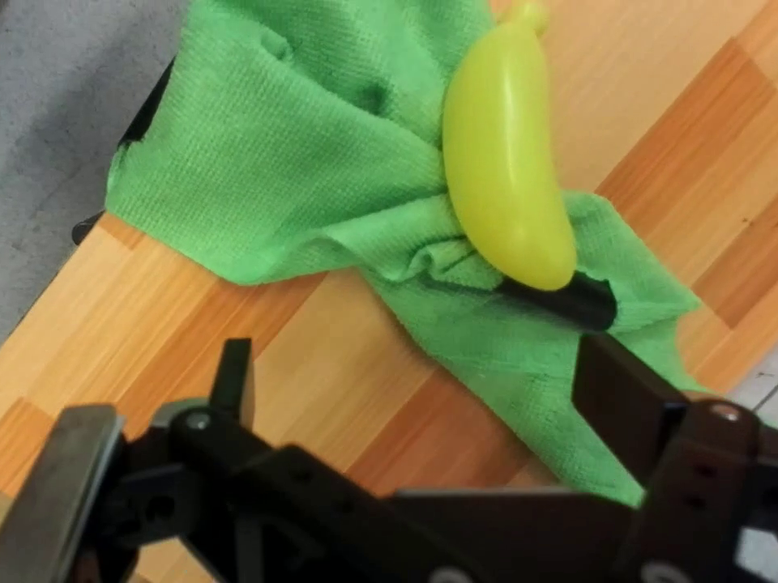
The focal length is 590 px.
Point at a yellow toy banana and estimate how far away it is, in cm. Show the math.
Position in the image: (507, 154)
Opposite edges: (488, 31), (519, 281)
Size in pixels = sqrt((519 - 488)**2 + (281 - 31)**2) = 252 px
True size ~ 8.1 cm
Depth = focal length * true size / size in pixels = 590 * 8.1 / 252 = 19.0 cm
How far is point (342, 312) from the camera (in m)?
0.229
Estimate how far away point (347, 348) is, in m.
0.233
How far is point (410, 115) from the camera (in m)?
0.195
